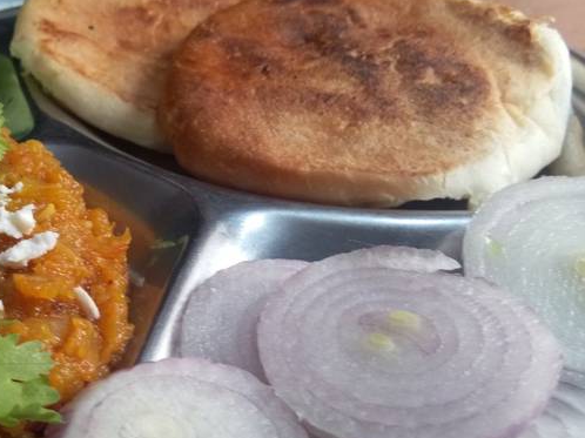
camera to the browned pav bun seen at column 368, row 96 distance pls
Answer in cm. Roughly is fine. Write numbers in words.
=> thirty-four centimetres
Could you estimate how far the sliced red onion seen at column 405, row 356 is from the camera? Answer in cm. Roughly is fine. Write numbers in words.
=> twenty-six centimetres
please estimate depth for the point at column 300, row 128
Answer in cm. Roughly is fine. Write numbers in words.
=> thirty-three centimetres
